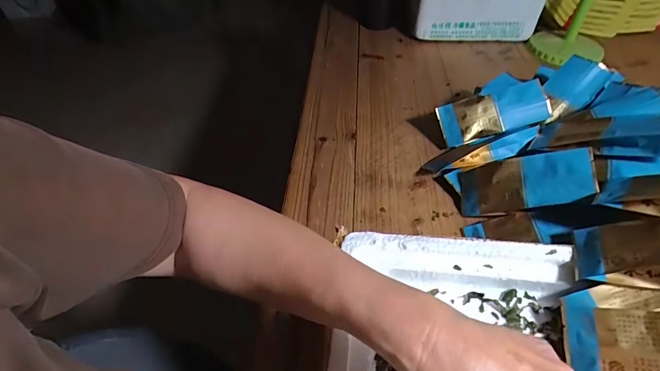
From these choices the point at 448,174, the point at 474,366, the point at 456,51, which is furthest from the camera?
the point at 456,51

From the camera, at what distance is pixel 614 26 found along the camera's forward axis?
0.764 metres

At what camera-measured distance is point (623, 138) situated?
0.363 meters

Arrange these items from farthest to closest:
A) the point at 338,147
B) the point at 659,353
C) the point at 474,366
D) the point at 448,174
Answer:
the point at 338,147 > the point at 448,174 > the point at 659,353 > the point at 474,366

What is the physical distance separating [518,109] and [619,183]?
0.164 meters

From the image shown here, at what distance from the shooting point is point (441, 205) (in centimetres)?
44.7

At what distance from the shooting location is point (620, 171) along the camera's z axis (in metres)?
0.365

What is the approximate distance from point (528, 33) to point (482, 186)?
19.90 inches

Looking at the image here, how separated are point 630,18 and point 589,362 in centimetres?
77.0

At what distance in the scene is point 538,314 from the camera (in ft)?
1.074

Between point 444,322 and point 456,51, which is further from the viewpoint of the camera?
point 456,51

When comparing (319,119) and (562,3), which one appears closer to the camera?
(319,119)

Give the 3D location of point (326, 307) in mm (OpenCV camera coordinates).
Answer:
(-2, 71, 221)

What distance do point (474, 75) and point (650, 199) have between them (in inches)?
18.40

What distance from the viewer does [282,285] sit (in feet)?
0.774

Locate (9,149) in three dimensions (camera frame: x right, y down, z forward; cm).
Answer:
(-15.2, -1.7, 18.1)

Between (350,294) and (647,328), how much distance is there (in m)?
0.221

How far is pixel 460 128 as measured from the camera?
50.4 cm

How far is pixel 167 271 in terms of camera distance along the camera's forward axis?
0.937 feet

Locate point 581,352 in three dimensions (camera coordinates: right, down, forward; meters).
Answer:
(0.190, 0.126, 0.286)

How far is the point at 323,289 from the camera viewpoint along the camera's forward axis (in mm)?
223

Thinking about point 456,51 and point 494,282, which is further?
point 456,51

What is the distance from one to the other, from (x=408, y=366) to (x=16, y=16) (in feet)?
8.393
